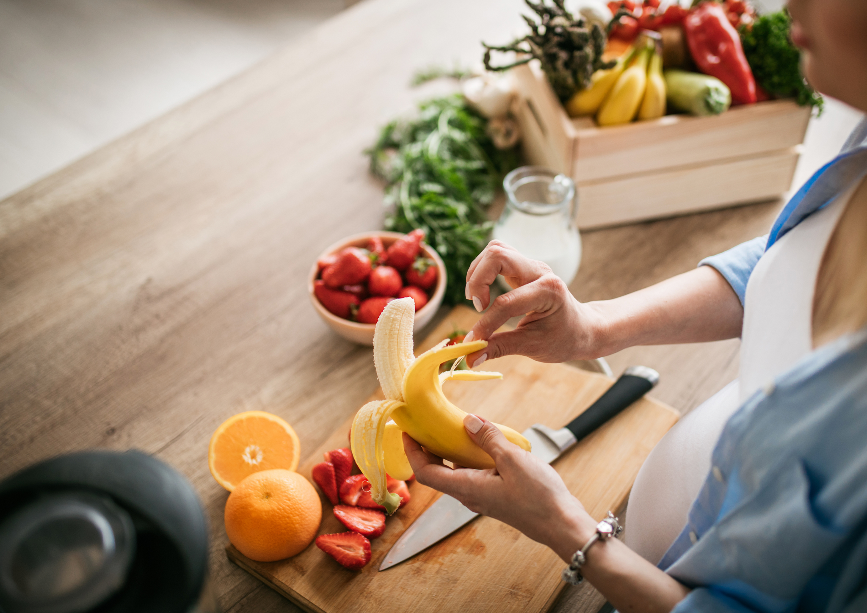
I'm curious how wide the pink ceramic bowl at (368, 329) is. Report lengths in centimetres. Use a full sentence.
The real width of the pink ceramic bowl at (368, 329) is roughly 13.7 centimetres.
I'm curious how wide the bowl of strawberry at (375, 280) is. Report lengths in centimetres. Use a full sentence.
The real width of the bowl of strawberry at (375, 280) is roughly 13.9 centimetres.
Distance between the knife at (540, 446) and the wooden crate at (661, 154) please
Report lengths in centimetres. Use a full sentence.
The knife at (540, 446) and the wooden crate at (661, 154) are 38.5 centimetres apart.
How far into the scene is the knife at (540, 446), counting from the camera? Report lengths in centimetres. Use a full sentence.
The range from the camera to the knife at (540, 446) is 62.6 centimetres.
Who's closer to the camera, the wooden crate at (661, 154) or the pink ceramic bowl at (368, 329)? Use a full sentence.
Comparing how far the wooden crate at (661, 154) and the pink ceramic bowl at (368, 329) are from the camera, the nearer is the pink ceramic bowl.
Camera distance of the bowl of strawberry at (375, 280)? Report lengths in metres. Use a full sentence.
The range from the camera to the bowl of strawberry at (375, 280) is 0.715 metres.
